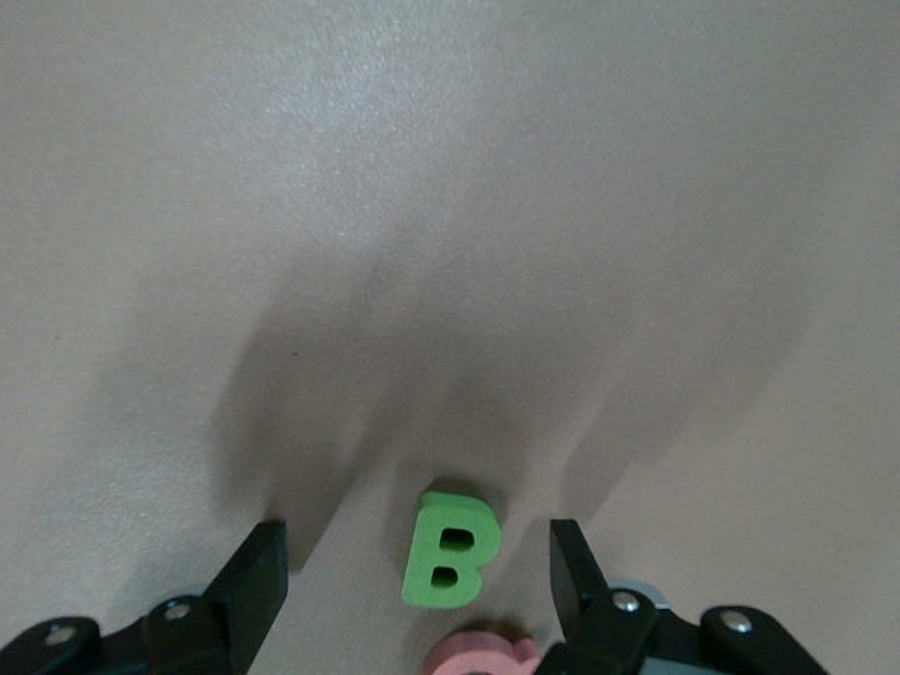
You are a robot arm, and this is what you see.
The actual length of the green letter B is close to 3.3 cm.
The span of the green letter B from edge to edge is 2.3 cm.
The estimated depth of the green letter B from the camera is 15.5 cm.
